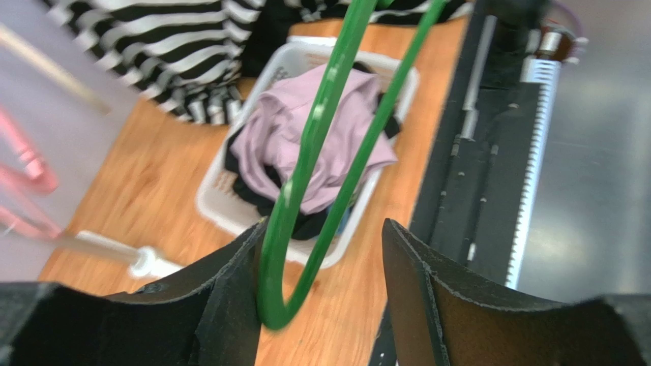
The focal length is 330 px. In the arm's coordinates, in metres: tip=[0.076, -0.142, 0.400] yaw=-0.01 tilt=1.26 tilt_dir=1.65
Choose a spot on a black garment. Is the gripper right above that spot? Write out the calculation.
Black garment: pixel (308, 226)
Going straight down, the gripper lands at: (396, 289)
Gap right in the image ≈ -0.112 m
Gap up in the image ≈ 0.081 m
Image right, in the arm's axes = (cos(yaw), sin(yaw)) = (cos(-0.01), sin(-0.01)) = (1.000, -0.010)
Image up, in the arm's axes = (-sin(yaw), cos(yaw)) = (0.010, 1.000)
Move = gap right × image right + gap up × image up = -0.112 × (1.000, -0.010) + 0.081 × (0.010, 1.000) = (-0.111, 0.082) m
New position = tip + move = (0.076, -0.142) + (-0.111, 0.082) = (-0.035, -0.060) m
Length of the move = √((-0.111)² + 0.082²) = 0.138 m
Lined up (within 0.02 m)? 0.138 ≥ 0.02, so no
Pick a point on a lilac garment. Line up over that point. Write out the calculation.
Lilac garment: pixel (267, 141)
Going straight down, the gripper lands at: (396, 289)
Gap right in the image ≈ -0.169 m
Gap up in the image ≈ 0.206 m
Image right, in the arm's axes = (cos(yaw), sin(yaw)) = (cos(-0.01), sin(-0.01)) = (1.000, -0.010)
Image up, in the arm's axes = (-sin(yaw), cos(yaw)) = (0.010, 1.000)
Move = gap right × image right + gap up × image up = -0.169 × (1.000, -0.010) + 0.206 × (0.010, 1.000) = (-0.167, 0.208) m
New position = tip + move = (0.076, -0.142) + (-0.167, 0.208) = (-0.091, 0.066) m
Length of the move = √((-0.167)² + 0.208²) = 0.267 m
Lined up to begin with (within 0.02 m)? 0.267 ≥ 0.02, so no
